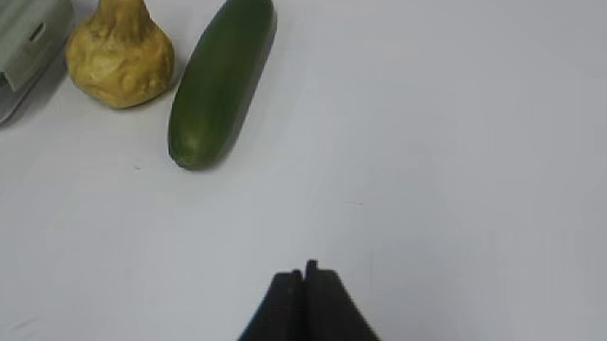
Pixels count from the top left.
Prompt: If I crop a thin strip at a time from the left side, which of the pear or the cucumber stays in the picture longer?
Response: the cucumber

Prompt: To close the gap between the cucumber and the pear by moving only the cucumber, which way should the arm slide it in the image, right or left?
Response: left

